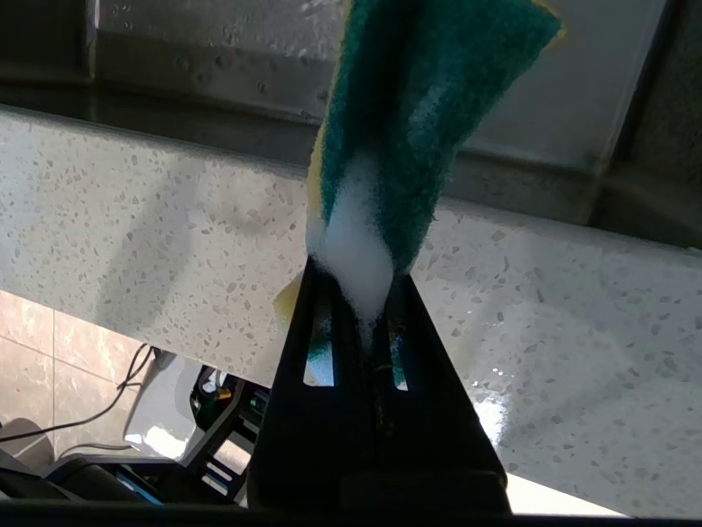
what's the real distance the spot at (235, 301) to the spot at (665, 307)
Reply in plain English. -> 16.9 centimeters
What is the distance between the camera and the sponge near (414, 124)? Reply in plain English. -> Maybe 9.1 centimeters.
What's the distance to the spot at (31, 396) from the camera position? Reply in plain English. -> Around 150.7 centimeters.
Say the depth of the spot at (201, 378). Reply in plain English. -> Depth: 99.0 centimeters.
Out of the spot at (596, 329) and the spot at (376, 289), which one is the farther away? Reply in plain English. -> The spot at (596, 329), I'd say.
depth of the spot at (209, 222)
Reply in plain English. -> 21.0 centimeters from the camera.
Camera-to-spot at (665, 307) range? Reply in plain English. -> That's 17.2 centimeters.
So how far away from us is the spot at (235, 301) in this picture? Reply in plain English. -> About 21.7 centimeters from the camera.
